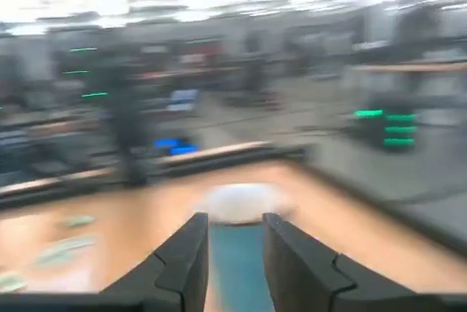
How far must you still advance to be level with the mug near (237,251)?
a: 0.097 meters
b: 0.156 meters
b: 0.156 meters
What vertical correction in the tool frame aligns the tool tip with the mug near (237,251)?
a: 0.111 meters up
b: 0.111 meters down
b: 0.111 meters down
